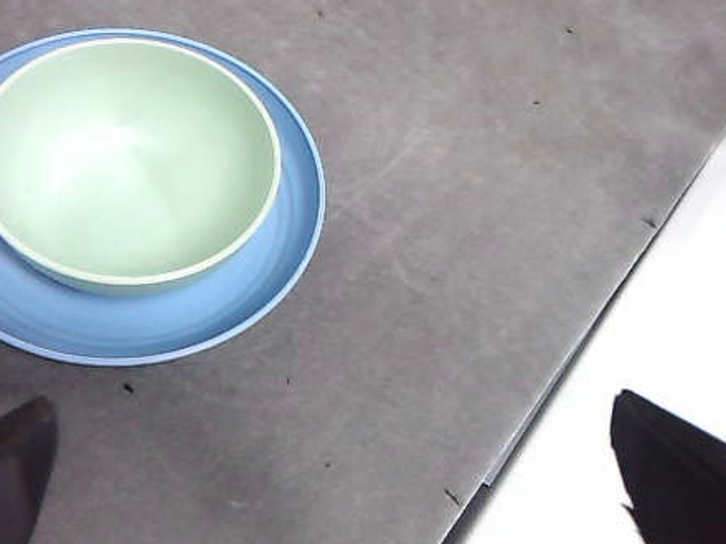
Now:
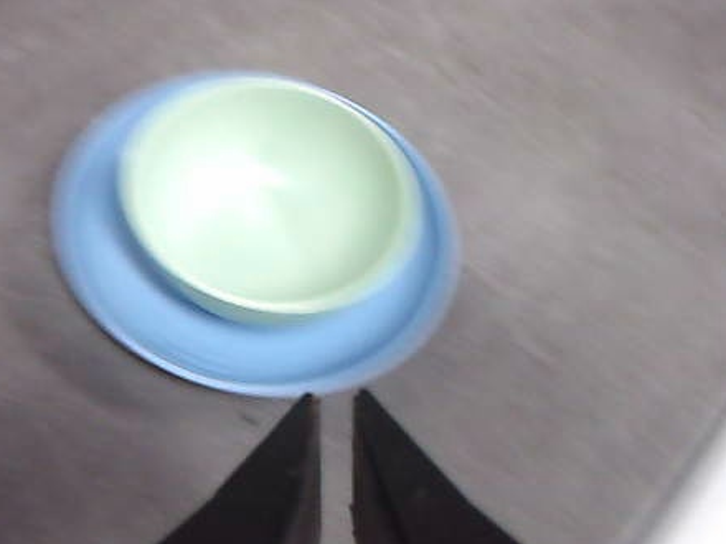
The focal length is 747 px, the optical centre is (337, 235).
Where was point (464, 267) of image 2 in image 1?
[340, 208]
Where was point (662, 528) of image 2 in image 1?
[534, 439]
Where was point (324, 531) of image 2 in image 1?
[210, 484]
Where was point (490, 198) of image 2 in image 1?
[365, 136]
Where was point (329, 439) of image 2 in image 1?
[211, 395]
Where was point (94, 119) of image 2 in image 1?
out of view
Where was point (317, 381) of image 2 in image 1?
[195, 340]
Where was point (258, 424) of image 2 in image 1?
[138, 389]
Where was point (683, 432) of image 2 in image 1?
[553, 347]
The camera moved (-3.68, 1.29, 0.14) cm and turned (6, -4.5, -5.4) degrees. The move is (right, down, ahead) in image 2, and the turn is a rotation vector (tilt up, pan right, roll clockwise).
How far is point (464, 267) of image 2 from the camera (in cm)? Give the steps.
Match in image 1: (340, 208)
Lens distortion: small
Corrected for the turn = (340, 208) rotated by (-6, 4.5, 5.4) degrees = (398, 289)
Parallax in x = 398 − 464 = -66 px
Pixels from centre = 398 − 337 = 61 px
Depth = (focal length × move right − pixels from centre × move ahead) ÷ parallax = (747 × (-3.68) − 61 × 0.14) ÷ (-66) = (-2748.96 − 8.54) ÷ (-66) = -2757.5 ÷ (-66) = 41.8 cm
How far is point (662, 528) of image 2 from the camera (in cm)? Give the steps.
Match in image 1: (534, 439)
Lens distortion: small
Corrected for the turn = (534, 439) rotated by (-6, 4.5, 5.4) degrees = (581, 554)
Parallax in x = 581 − 662 = -81 px
Pixels from centre = 581 − 337 = 244 px
Depth = (focal length × move right − pixels from centre × move ahead) ÷ parallax = (747 × (-3.68) − 244 × 0.14) ÷ (-81) = (-2748.96 − 34.16) ÷ (-81) = -2783.12 ÷ (-81) = 34.4 cm
